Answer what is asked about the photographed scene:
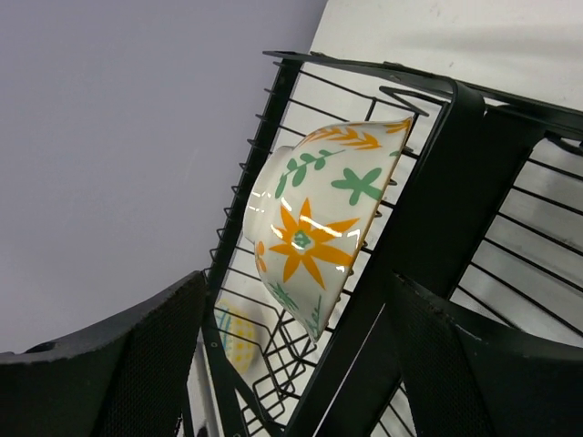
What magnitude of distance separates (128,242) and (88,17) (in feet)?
1.166

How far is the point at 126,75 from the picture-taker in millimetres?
525

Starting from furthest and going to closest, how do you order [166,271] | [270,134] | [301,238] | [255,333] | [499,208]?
[166,271], [255,333], [270,134], [499,208], [301,238]

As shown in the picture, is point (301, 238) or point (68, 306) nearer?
point (301, 238)

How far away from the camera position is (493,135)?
19.3 cm

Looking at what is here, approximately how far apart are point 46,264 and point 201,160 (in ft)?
1.056

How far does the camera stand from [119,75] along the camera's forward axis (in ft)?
1.713

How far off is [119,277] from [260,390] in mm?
357

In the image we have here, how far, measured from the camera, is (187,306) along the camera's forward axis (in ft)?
0.389

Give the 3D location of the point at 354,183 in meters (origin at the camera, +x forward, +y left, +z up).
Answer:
(0.135, -0.021, 0.015)

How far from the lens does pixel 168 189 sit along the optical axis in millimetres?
627

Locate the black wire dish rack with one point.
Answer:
(273, 137)

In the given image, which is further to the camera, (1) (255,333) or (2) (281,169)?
(1) (255,333)

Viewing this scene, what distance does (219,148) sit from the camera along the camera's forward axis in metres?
0.625

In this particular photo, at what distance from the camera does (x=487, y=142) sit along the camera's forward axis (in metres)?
0.195

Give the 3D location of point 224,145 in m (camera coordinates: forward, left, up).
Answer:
(0.624, 0.129, 0.138)

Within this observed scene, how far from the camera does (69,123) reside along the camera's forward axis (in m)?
0.528

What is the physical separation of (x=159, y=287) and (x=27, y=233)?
0.785 ft
